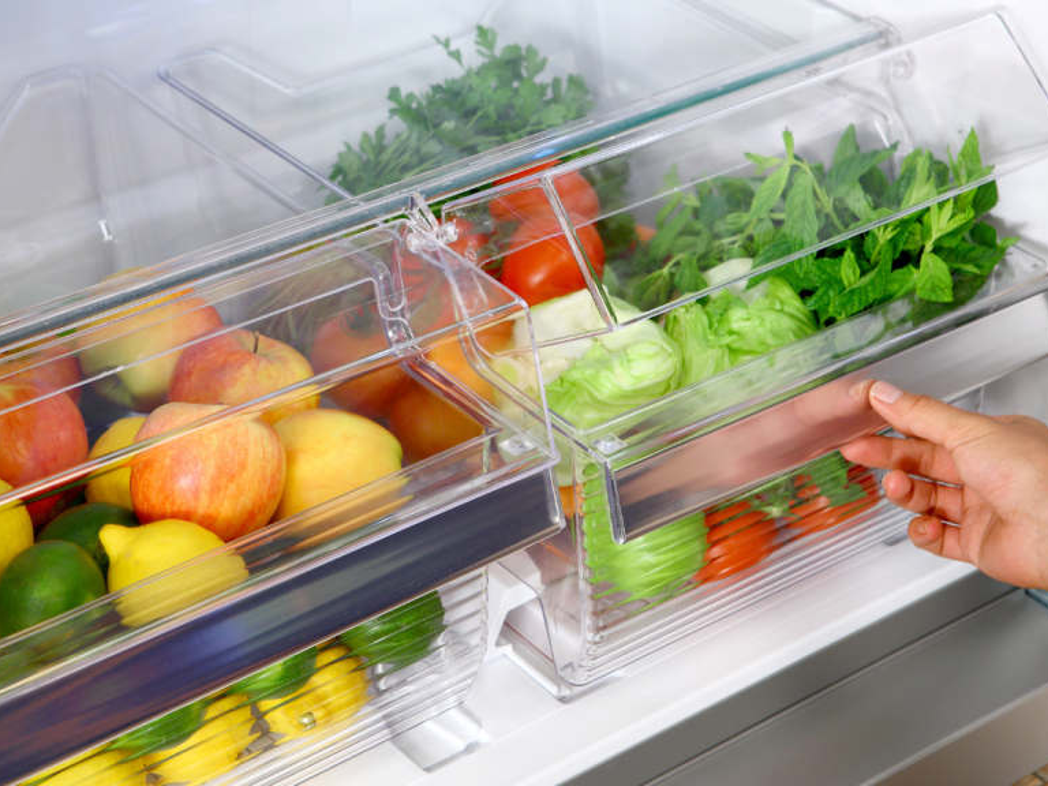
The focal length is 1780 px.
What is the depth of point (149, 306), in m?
0.964
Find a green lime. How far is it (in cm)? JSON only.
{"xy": [44, 586], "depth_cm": 87.8}
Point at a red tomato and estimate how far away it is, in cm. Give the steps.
Pixel: (549, 261)
Edge pixels: (501, 277), (602, 242)
Size in the image = sqrt((602 - 501)**2 + (277 - 242)**2) = 107 px
Actual size ~ 6.6 cm
Depth = focal length * actual size / size in the image = 1780 * 6.6 / 107 = 109.8 cm
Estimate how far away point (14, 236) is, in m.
1.138
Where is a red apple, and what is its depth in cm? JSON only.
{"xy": [10, 434], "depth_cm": 89.9}
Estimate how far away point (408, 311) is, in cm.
100.9
